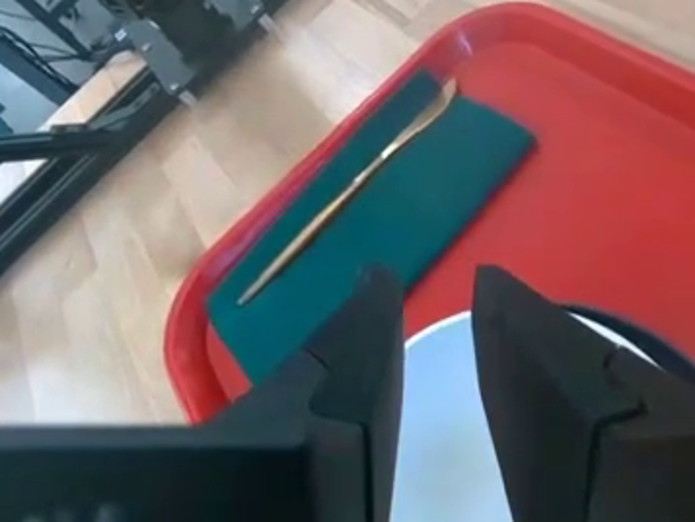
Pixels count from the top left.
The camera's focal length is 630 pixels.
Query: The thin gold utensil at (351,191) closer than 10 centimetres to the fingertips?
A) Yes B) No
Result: B
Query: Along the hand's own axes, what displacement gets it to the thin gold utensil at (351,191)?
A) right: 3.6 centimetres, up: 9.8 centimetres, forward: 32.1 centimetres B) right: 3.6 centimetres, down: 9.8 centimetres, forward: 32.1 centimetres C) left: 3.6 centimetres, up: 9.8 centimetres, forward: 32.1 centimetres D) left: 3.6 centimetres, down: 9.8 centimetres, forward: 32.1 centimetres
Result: D
